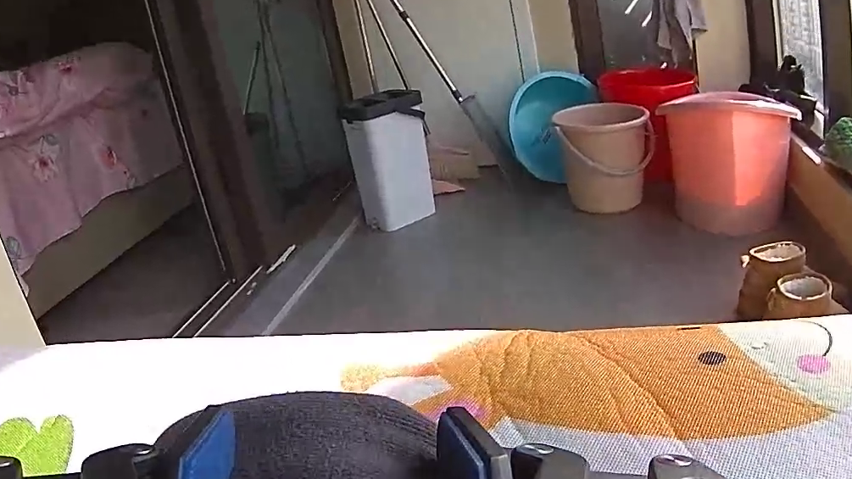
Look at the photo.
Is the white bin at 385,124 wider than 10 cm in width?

yep

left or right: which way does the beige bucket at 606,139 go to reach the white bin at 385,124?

left

